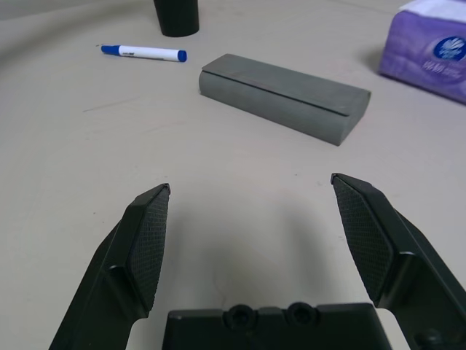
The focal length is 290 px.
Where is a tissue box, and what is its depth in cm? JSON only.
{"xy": [424, 52], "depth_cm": 27.3}
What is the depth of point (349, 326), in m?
0.060
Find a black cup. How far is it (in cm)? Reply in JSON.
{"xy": [178, 14], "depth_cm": 42.3}
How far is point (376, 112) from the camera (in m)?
0.272
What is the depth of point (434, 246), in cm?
17.2
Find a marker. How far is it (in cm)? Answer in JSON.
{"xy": [119, 50], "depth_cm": 39.7}
